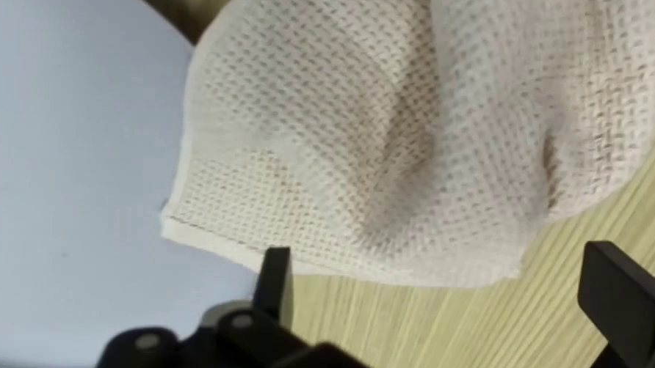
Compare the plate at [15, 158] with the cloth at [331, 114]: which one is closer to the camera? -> The cloth.
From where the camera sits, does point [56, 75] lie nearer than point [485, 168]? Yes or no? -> No.
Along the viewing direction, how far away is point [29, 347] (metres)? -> Around 0.331 m.
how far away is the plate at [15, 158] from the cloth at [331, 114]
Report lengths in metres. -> Around 0.159 m.
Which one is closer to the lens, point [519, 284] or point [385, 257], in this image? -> Point [385, 257].
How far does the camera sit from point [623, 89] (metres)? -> Around 0.209 m.
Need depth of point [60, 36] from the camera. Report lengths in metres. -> Around 0.225 m.
